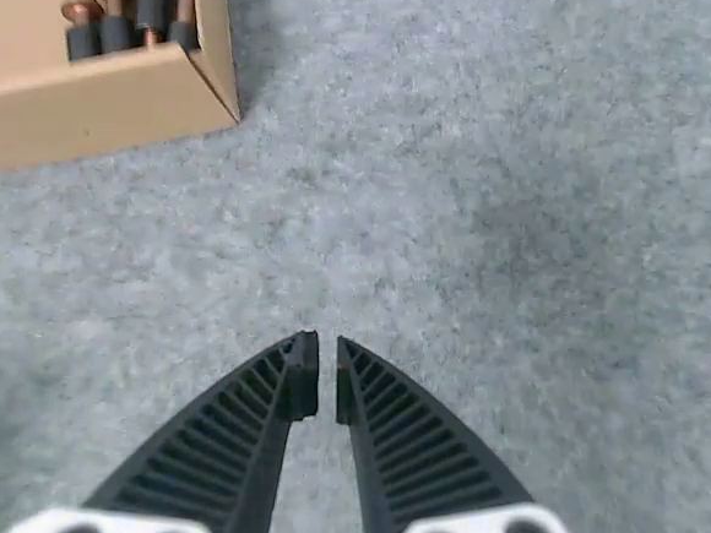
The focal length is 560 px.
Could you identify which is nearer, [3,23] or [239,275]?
[239,275]

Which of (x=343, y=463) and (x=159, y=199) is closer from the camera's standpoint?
(x=343, y=463)

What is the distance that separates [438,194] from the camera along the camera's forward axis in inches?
10.35

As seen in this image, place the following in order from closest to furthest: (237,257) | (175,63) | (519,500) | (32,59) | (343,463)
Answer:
(519,500)
(175,63)
(343,463)
(237,257)
(32,59)

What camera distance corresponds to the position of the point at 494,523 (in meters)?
0.076

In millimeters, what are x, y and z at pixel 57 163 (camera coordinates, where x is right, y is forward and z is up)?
(-153, 284, 53)

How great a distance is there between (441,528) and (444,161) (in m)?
0.210

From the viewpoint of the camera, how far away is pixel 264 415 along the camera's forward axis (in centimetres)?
10.8

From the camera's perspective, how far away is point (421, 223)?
0.856ft

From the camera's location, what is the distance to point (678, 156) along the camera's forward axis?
25.6cm

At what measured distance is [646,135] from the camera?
0.259 meters

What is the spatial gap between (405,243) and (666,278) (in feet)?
0.374

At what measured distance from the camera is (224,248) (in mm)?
267

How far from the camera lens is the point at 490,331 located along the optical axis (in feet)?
0.816

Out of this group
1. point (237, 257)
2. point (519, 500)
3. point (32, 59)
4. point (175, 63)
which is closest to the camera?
point (519, 500)

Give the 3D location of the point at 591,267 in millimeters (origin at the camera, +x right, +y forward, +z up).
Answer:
(104, 250, 0)

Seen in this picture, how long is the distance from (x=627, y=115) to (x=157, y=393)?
0.829ft

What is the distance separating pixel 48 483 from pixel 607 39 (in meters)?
0.333

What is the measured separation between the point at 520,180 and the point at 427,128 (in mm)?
51

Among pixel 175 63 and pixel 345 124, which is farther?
pixel 345 124

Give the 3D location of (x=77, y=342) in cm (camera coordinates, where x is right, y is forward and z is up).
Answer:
(-13.2, 26.4, -3.6)

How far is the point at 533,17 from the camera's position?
0.906 ft

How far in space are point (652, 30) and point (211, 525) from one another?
0.292m
